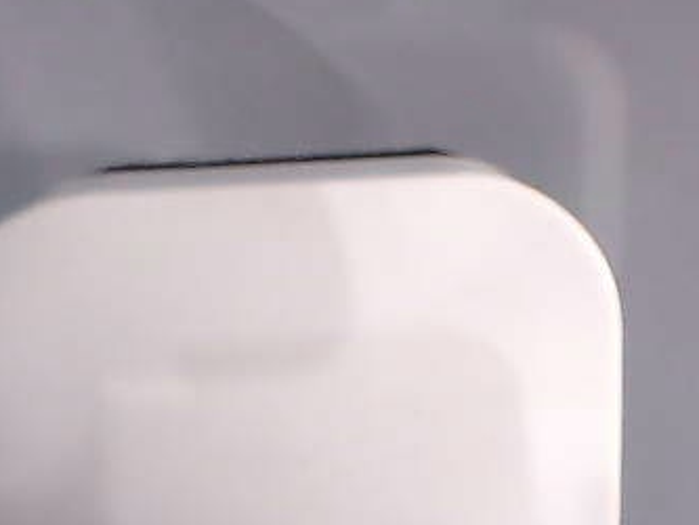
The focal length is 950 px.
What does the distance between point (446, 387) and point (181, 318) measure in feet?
0.074

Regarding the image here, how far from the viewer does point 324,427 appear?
0.080m

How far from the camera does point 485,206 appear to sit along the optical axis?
77 millimetres

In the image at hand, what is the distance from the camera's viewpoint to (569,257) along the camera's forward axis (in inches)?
3.06

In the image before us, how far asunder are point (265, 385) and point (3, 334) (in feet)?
0.067

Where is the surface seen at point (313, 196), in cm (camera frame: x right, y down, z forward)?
(-0.3, -0.5, 7.6)

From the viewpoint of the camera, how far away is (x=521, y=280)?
0.257 ft

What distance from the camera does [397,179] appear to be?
7.6cm

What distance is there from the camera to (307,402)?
79 millimetres

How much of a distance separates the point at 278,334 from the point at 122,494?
0.061ft

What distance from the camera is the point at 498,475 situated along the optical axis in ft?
0.270

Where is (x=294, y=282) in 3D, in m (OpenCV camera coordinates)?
(-0.004, 0.002, 0.077)

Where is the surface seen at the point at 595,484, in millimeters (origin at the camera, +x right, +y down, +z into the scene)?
(22, 20, 83)

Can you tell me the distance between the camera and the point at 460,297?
7.8 cm

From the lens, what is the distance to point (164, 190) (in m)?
0.075

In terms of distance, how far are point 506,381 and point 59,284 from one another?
0.037 m

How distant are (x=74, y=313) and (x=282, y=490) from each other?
2.2cm
